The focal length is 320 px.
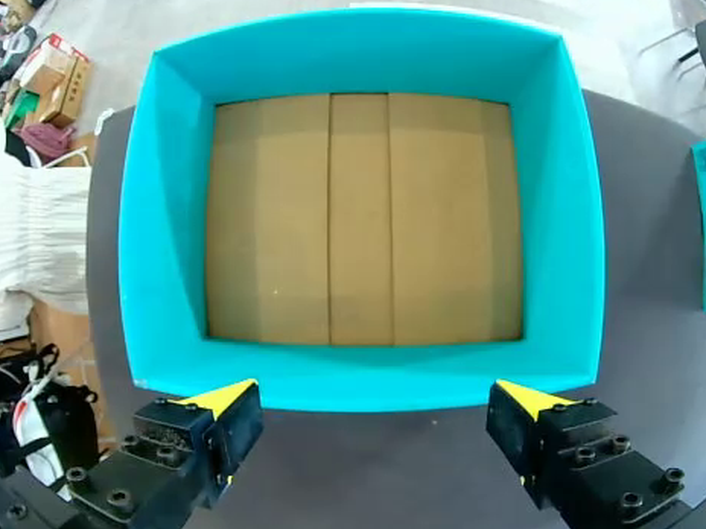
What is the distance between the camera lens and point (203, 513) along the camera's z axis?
1.169ft

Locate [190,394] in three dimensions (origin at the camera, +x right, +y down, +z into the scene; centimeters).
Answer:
(-12.3, 9.6, 20.6)

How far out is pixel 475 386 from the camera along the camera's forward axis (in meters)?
0.209

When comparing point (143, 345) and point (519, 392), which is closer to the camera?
point (519, 392)

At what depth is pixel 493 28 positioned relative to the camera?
19.4 cm

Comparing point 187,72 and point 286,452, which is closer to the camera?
point 187,72

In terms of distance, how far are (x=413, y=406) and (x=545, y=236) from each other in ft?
0.665

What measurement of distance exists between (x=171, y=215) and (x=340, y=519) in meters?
0.432

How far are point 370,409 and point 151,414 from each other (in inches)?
6.17

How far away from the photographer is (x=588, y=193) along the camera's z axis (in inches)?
7.64

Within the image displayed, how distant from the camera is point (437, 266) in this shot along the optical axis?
328 mm

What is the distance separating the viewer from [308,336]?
1.106 ft

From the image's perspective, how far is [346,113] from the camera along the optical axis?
331 millimetres

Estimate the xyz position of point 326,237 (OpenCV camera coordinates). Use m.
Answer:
(-0.028, -0.028, 0.335)

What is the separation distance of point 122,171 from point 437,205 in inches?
16.78

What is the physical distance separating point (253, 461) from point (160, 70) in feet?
1.496

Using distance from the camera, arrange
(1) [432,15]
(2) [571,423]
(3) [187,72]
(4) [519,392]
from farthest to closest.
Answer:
(3) [187,72]
(1) [432,15]
(4) [519,392]
(2) [571,423]

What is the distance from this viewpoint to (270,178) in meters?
0.338

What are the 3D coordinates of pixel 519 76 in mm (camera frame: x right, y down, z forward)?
(168, -196, 258)

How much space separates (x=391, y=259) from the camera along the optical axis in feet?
1.085

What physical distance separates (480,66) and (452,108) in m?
0.072

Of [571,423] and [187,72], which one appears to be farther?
[187,72]

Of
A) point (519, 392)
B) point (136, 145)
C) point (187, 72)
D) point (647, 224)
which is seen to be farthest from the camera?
point (647, 224)
